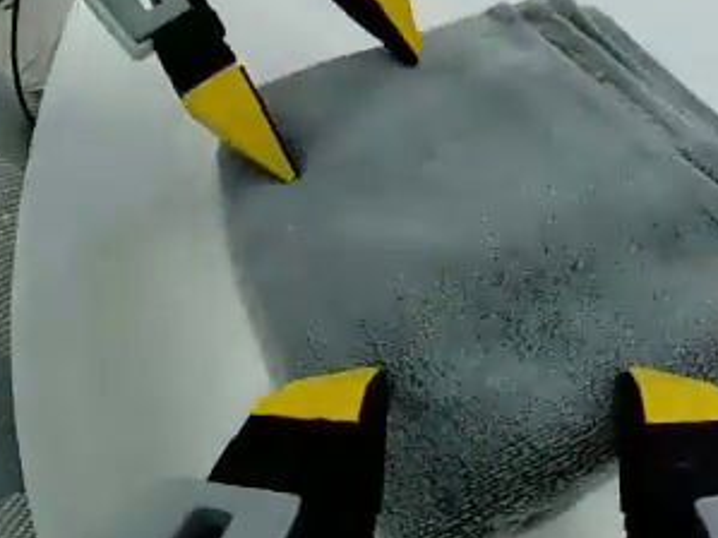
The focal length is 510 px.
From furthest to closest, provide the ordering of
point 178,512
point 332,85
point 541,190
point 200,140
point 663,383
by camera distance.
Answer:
point 200,140
point 332,85
point 541,190
point 663,383
point 178,512

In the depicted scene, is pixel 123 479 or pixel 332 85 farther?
pixel 332 85

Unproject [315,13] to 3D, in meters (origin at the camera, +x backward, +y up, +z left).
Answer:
(-0.274, 0.148, 0.031)

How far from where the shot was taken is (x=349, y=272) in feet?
0.503

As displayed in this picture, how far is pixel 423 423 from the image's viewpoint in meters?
0.124

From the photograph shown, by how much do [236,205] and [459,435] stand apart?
11.8cm

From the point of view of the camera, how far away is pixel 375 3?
6.88 inches

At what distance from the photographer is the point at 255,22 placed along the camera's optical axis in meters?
0.281

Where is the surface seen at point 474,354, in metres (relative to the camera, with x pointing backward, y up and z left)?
(-0.129, -0.023, -0.029)

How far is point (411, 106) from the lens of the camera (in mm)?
186

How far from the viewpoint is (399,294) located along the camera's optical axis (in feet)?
0.469

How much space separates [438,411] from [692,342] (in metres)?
0.069

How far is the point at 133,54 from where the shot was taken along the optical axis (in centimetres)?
14.8

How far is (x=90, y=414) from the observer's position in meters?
0.178

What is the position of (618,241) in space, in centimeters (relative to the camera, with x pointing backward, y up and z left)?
(-13.3, 0.6, -7.4)

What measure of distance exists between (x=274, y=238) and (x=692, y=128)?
15.5 centimetres

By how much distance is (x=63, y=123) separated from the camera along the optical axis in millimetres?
269

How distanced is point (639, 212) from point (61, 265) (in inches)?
9.59

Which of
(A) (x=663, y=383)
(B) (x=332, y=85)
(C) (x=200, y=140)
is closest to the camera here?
(A) (x=663, y=383)

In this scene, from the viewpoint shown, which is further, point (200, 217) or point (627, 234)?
point (200, 217)

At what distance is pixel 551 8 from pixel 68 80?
309 mm

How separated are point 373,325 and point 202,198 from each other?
0.116 metres
